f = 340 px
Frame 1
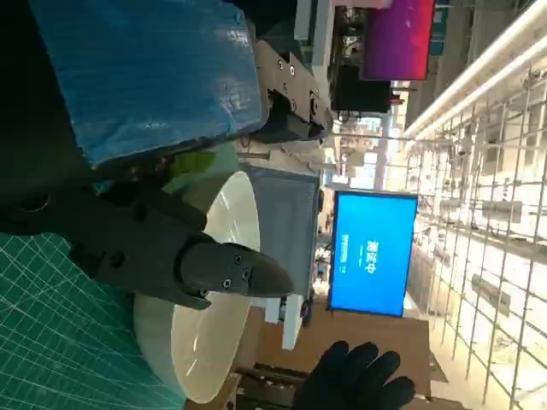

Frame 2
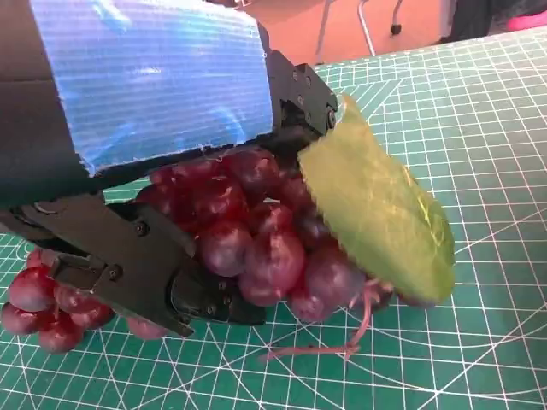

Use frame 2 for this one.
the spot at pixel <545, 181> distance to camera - 148 millimetres
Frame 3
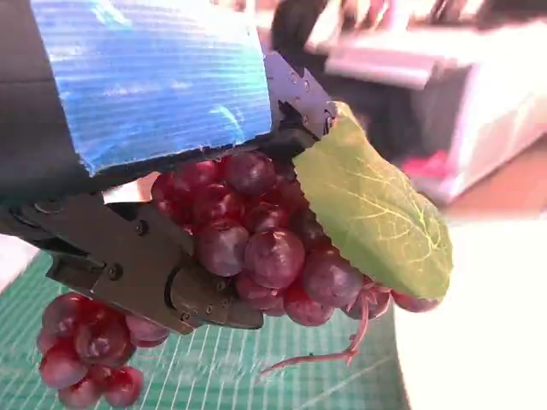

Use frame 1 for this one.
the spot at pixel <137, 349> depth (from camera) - 292 millimetres
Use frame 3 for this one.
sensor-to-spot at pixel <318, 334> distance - 248 millimetres
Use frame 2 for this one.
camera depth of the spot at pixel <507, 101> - 190 millimetres
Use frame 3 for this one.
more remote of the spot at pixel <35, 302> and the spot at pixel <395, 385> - the spot at pixel <35, 302>
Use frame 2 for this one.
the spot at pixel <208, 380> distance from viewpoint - 128 millimetres
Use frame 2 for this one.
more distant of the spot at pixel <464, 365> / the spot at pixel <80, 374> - the spot at pixel <80, 374>
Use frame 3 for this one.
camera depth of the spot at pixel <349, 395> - 211 millimetres
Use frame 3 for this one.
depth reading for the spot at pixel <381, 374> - 223 millimetres
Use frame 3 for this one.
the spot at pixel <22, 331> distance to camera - 261 millimetres
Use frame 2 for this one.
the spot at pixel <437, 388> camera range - 106 millimetres
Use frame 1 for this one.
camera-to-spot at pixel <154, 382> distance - 325 millimetres
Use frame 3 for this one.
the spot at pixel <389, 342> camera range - 242 millimetres
